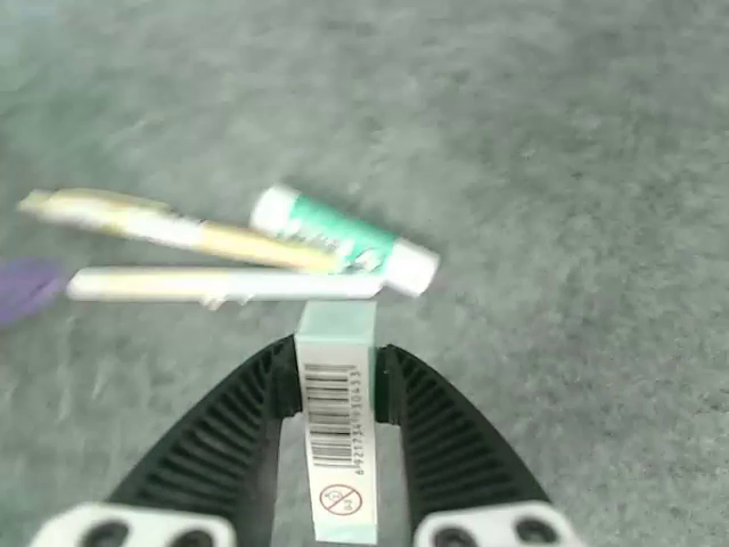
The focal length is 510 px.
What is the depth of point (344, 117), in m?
0.230
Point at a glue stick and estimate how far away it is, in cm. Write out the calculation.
Position in the image: (285, 213)
Edges: (256, 202), (431, 279)
Size in pixels = sqrt((431 - 256)^2 + (279 - 202)^2) = 191 px
Real size ≈ 8.8 cm
Depth = focal length * real size / size in pixels = 510 * 8.8 / 191 = 23.5 cm
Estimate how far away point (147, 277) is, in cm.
23.5
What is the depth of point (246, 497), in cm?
8.3
